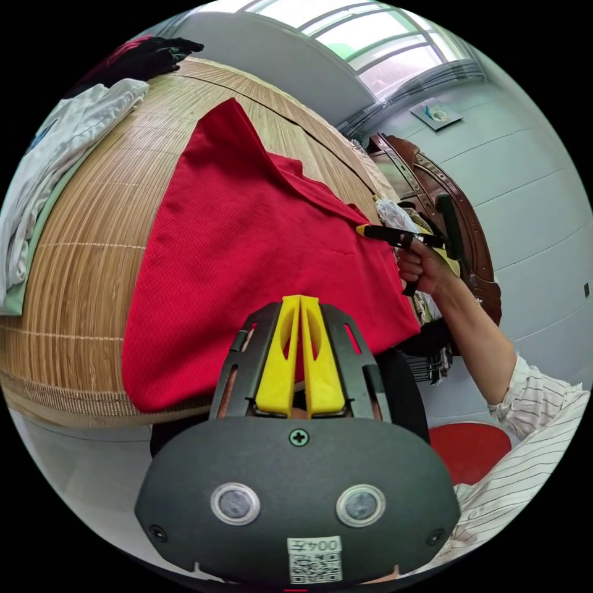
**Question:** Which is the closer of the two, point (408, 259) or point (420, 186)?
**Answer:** Point (408, 259).

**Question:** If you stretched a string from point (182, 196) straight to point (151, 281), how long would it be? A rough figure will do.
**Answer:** Estimated: 0.09 m.

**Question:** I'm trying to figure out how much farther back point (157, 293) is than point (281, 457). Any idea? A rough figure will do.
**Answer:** Estimated 0.05 m.

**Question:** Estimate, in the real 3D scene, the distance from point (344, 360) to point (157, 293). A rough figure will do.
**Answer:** Straight line: 0.12 m.

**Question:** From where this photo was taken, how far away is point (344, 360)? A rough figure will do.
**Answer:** It's 0.08 m away.

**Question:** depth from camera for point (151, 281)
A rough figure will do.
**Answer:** It's about 0.09 m away.

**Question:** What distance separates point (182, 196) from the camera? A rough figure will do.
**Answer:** Estimated at 0.13 m.

